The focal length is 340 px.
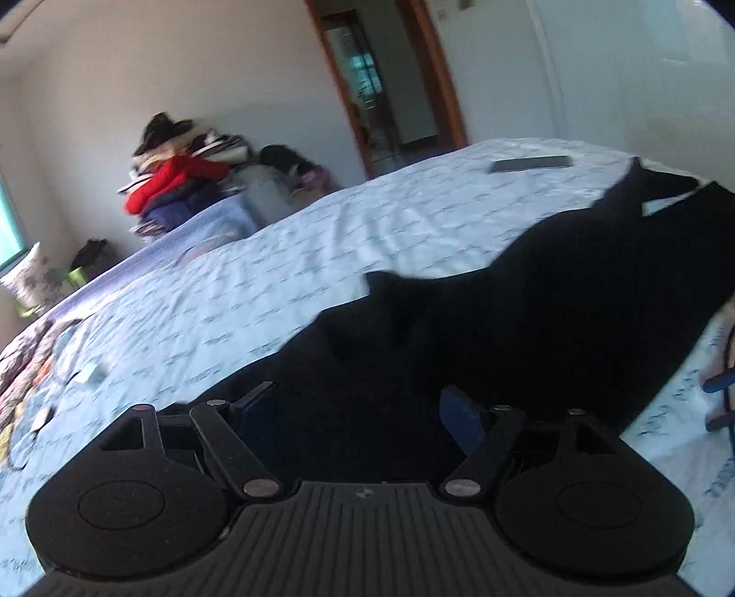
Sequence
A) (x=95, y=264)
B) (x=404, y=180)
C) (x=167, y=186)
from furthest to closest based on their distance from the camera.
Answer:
(x=95, y=264)
(x=167, y=186)
(x=404, y=180)

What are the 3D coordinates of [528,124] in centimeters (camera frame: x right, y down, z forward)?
(61.1, -67.7, 104.9)

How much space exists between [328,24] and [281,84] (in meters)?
1.90

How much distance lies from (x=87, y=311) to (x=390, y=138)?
12.662 ft

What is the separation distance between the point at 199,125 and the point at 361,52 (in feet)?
8.31

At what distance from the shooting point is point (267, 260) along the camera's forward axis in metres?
0.55

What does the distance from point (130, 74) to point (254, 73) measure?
3.374ft

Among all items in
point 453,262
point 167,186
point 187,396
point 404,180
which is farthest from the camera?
point 167,186

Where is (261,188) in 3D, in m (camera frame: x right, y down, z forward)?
(-0.658, -0.745, 2.025)

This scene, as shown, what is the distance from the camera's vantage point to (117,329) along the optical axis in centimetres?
54.4

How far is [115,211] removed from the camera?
2.19m

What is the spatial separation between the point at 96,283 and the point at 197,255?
0.74 meters

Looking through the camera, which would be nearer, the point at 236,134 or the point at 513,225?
the point at 513,225

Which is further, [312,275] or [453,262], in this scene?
[312,275]

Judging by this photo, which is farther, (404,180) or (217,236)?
(217,236)

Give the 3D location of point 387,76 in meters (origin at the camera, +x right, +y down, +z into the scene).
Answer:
(0.275, -2.717, 3.415)

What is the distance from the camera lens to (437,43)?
4.208ft

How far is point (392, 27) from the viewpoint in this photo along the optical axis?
3.04 m

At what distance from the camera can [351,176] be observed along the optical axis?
2580mm

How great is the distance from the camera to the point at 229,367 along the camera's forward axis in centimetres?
32.9

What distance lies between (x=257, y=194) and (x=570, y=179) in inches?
76.26

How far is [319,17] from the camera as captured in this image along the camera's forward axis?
6.155 feet

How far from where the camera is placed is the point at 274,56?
1.97 m
